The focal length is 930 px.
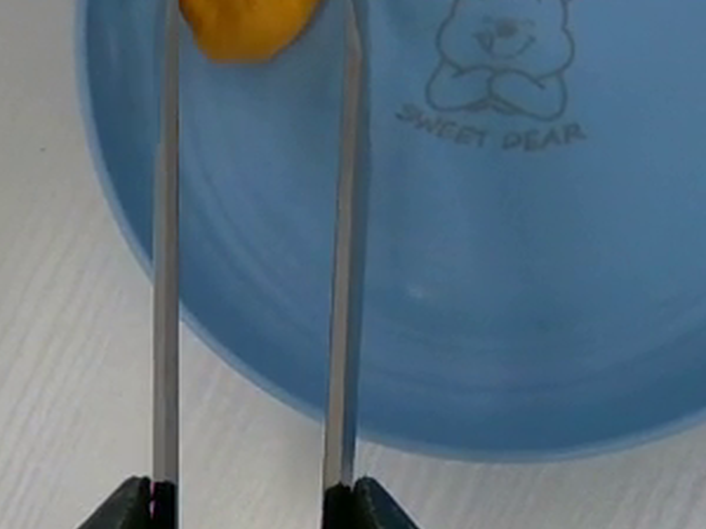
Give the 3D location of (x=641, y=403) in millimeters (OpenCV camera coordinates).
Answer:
(67, 33, 220)

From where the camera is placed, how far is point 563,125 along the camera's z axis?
0.235 metres

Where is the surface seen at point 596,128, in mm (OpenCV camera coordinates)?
(59, -32, 235)

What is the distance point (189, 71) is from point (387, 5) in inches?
2.07

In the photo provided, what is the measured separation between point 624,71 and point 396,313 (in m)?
0.080

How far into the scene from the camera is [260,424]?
24.2cm

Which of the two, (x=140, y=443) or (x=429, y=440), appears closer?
(x=429, y=440)

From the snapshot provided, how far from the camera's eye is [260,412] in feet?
0.794

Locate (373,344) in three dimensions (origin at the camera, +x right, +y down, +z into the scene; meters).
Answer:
(0.005, 0.021, 0.235)

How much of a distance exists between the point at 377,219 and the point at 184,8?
0.072 meters

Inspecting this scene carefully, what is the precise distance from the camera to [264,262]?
9.40 inches

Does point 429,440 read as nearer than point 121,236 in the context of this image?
Yes

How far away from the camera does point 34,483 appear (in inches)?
9.71

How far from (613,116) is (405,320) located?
0.230ft

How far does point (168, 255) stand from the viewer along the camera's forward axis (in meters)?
0.232

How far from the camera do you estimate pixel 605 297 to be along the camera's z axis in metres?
0.230

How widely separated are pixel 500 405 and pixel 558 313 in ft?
0.088

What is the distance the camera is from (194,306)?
23.3 centimetres

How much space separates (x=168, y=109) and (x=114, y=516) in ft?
0.468

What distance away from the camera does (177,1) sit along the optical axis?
237mm
